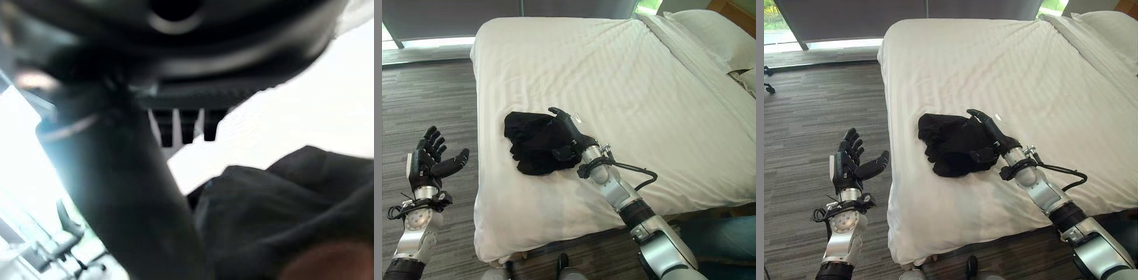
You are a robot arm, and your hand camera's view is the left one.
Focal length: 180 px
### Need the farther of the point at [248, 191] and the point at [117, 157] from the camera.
The point at [248, 191]

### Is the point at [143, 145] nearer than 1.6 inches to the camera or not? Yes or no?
No

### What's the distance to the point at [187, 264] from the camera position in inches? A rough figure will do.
4 inches

